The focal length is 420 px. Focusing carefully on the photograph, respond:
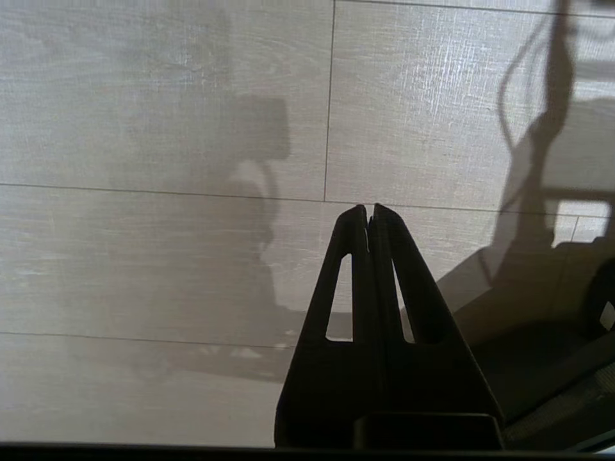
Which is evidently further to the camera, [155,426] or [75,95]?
[155,426]

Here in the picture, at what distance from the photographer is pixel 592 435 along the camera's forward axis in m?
0.26

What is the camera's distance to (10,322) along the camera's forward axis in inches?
21.43

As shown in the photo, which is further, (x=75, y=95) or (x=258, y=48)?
(x=75, y=95)

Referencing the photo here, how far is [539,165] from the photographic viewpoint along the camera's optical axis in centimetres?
42.2

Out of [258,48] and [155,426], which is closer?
[258,48]

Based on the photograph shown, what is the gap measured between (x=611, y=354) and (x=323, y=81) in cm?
33.6

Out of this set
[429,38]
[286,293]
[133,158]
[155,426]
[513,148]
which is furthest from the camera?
[155,426]

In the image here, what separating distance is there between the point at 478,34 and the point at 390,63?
85mm

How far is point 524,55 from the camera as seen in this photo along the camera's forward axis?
385 millimetres

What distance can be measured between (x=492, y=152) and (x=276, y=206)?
234mm

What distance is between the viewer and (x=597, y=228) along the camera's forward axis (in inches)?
17.40

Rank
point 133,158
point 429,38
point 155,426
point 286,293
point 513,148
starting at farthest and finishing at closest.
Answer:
point 155,426
point 286,293
point 133,158
point 513,148
point 429,38

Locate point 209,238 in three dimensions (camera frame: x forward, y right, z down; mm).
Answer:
(479, -110, 9)

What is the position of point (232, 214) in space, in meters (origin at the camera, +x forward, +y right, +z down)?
(0.466, -0.081, -0.018)

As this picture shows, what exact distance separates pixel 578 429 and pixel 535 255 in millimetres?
230

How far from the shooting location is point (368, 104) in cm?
41.3

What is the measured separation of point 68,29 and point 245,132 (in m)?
0.19

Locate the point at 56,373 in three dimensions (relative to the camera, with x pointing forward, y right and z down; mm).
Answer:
(570, -332, 191)

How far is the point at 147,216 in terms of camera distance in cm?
47.4

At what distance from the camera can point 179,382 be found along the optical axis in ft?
1.84

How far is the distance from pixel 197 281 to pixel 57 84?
0.25m

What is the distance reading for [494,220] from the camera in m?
0.45
